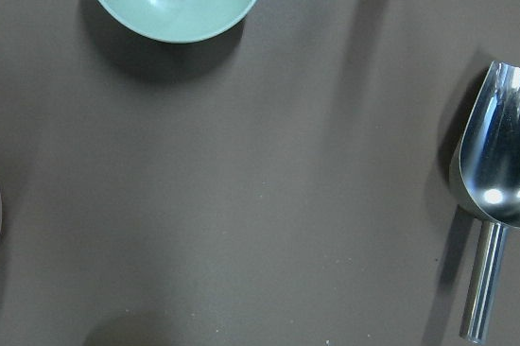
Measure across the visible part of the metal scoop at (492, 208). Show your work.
Real span ≈ 19.8 cm
Endpoints: (492, 63), (492, 305)
Span in the image = 305 - 63 = 242 px
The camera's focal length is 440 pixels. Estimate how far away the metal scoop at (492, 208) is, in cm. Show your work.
Depth = focal length * real span / span in the image = 440 * 19.8 / 242 = 36.0 cm
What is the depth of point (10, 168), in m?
0.354
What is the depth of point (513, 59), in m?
0.395
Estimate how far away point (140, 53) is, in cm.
36.3
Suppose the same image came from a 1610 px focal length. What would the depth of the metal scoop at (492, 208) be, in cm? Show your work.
Depth = focal length * real span / span in the image = 1610 * 19.8 / 242 = 131.7 cm
